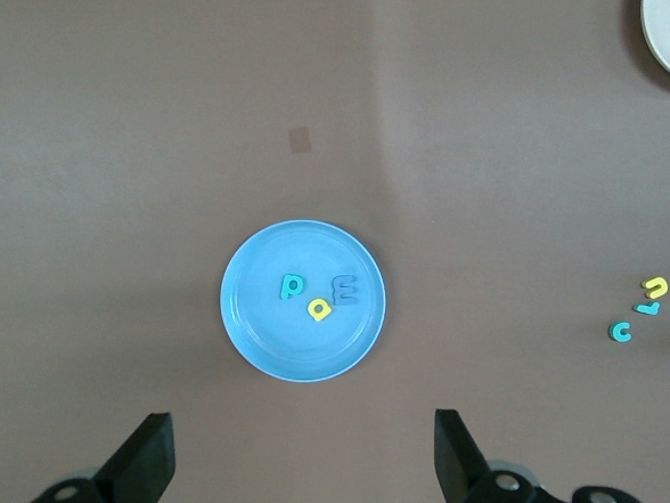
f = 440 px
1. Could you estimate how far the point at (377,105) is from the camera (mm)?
The camera is 530 mm from the point at (377,105).
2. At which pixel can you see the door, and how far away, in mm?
I can't see the door here.
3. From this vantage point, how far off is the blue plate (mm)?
I'd estimate 549 mm.
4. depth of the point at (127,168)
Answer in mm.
Roughly 541 mm.
